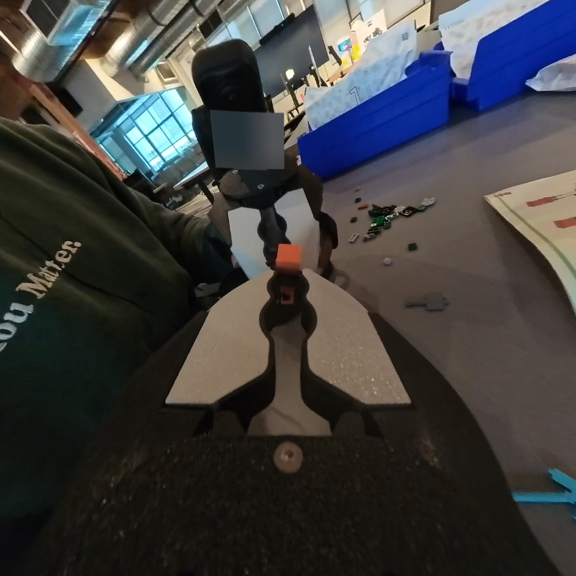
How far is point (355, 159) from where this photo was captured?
0.519 m

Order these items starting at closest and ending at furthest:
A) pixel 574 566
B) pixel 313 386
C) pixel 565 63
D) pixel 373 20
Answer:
pixel 313 386, pixel 574 566, pixel 565 63, pixel 373 20

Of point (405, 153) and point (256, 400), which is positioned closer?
point (256, 400)

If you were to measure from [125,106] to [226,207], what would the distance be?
22.143ft

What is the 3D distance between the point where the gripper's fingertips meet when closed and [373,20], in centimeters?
311.0

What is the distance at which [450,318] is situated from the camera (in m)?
0.192

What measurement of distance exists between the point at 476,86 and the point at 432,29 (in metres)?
1.183

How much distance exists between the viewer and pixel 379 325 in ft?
0.291

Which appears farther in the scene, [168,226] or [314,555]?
[168,226]

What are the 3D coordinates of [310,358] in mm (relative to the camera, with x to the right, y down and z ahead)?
(7, 22, 76)

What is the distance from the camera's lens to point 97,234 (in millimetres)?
259

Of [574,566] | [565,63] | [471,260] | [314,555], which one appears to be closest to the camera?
[314,555]

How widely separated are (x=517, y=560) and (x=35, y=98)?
6120 mm

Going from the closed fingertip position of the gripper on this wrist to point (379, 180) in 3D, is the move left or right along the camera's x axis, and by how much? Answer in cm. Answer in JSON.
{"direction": "right", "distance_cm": 16.0}

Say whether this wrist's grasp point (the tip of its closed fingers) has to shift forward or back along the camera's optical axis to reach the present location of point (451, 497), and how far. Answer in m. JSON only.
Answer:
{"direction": "back", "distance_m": 0.100}

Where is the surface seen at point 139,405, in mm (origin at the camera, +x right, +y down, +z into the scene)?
(-39, 31, 63)

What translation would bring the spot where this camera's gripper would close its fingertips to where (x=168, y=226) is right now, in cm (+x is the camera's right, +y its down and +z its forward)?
(-19.6, -9.2, 25.1)

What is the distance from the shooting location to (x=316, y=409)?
7.4 centimetres

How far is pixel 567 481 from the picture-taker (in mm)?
110

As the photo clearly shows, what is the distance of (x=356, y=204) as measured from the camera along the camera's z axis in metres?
0.400

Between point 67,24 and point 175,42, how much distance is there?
2.574 meters

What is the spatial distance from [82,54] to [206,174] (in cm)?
329.2

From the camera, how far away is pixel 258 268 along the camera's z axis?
164mm

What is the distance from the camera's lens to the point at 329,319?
0.299 feet

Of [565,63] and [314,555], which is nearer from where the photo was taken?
[314,555]

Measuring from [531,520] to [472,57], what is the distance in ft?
2.273

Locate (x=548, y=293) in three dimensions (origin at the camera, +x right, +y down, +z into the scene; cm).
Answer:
(18.4, 0.4, 17.1)
